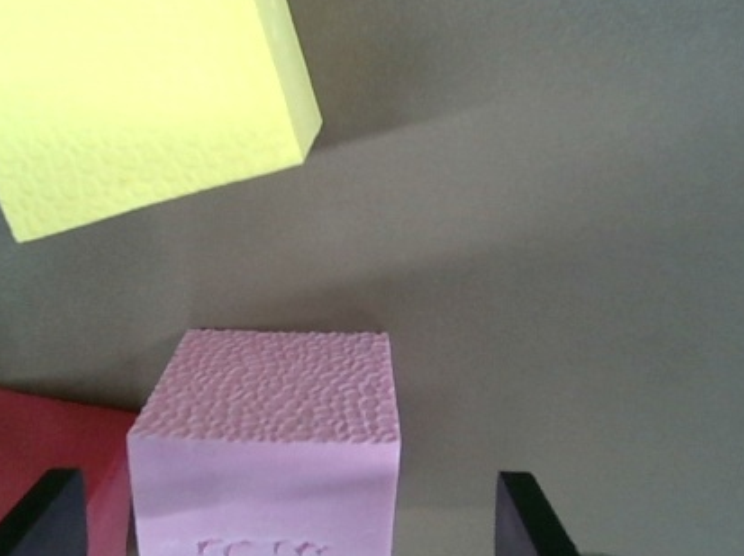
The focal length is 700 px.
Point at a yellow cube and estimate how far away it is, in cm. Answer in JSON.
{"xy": [101, 0], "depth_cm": 12.3}
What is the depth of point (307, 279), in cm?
20.4
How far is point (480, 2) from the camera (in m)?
0.179
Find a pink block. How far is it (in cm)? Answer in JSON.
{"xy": [265, 436], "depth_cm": 15.5}
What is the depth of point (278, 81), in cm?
12.6
